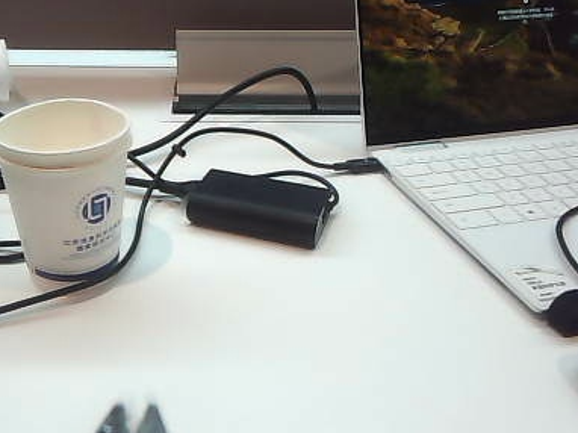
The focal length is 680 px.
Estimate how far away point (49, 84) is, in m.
0.710
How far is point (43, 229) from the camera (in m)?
0.371
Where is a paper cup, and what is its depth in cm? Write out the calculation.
Pixel: (77, 132)
Edges: (51, 101), (100, 274)
Apparent size = sqrt((100 - 51)^2 + (274 - 101)^2) = 180 px
True size: about 10.4 cm
Distance = focal length * true size / apparent size = 680 * 10.4 / 180 = 39.3 cm
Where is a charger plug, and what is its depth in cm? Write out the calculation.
Pixel: (256, 206)
Edges: (189, 193), (325, 220)
Apparent size = sqrt((325 - 189)^2 + (220 - 193)^2) = 139 px
True size: about 9.2 cm
Distance = focal length * true size / apparent size = 680 * 9.2 / 139 = 45.0 cm
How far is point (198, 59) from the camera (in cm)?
70.9
